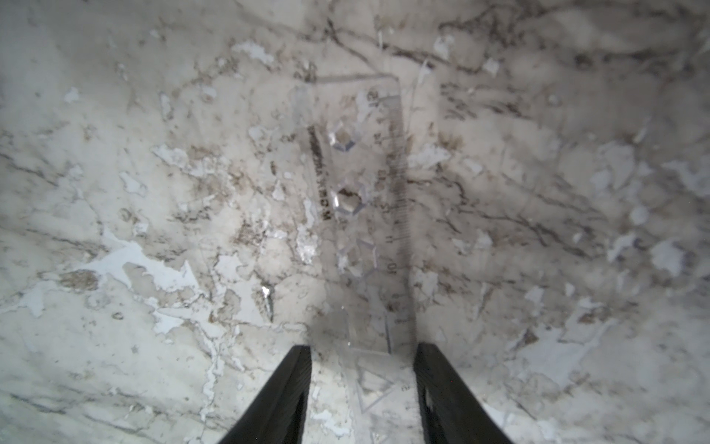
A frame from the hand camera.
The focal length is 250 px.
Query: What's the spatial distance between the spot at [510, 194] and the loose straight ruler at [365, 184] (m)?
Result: roughly 0.045 meters
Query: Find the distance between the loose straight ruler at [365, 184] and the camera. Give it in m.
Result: roughly 0.080 meters
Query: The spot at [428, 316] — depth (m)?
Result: roughly 0.092 meters
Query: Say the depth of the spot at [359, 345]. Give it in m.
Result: roughly 0.098 meters
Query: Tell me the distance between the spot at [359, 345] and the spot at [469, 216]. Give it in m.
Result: roughly 0.061 meters
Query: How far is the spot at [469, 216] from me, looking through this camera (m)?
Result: roughly 0.080 meters
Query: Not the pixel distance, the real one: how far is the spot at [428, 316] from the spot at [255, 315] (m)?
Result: roughly 0.067 meters
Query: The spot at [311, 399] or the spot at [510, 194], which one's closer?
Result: the spot at [510, 194]
